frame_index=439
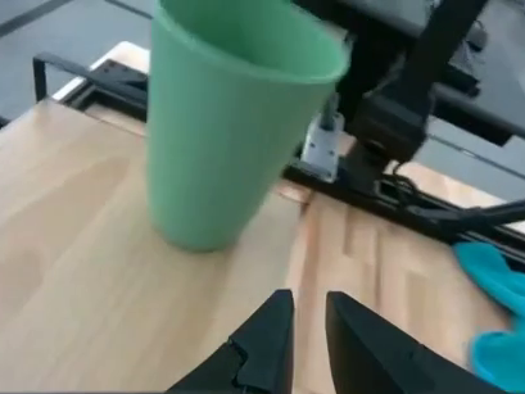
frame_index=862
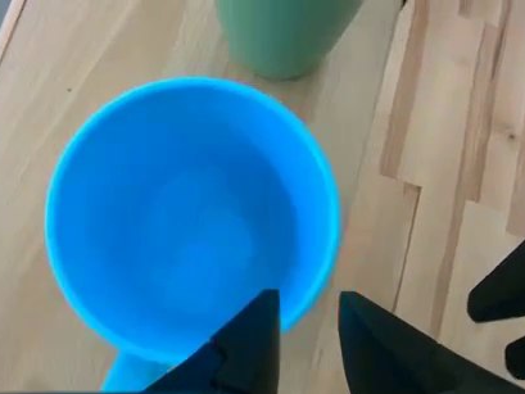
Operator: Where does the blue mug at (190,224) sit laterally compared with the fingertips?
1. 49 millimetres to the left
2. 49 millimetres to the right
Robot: 1.
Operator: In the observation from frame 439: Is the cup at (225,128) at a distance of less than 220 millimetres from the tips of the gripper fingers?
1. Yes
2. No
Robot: 1.
